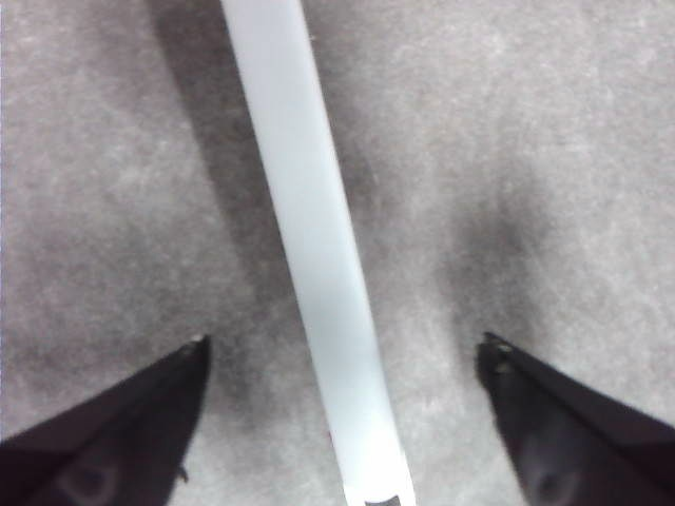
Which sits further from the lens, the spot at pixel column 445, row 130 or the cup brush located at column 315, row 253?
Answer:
The farther one is the spot at pixel column 445, row 130.
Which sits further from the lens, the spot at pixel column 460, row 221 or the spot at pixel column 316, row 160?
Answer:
The farther one is the spot at pixel column 460, row 221.
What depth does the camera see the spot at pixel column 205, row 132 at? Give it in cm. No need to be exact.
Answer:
About 14 cm.
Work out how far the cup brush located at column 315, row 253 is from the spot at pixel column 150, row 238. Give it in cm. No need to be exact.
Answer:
About 5 cm apart.
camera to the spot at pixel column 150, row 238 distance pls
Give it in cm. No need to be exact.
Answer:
About 14 cm.
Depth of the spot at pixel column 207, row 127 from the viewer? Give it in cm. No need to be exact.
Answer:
14 cm from the camera.
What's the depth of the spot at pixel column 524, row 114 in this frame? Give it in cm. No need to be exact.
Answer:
15 cm from the camera.
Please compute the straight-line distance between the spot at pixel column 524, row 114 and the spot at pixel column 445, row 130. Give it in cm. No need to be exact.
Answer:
Approximately 3 cm.
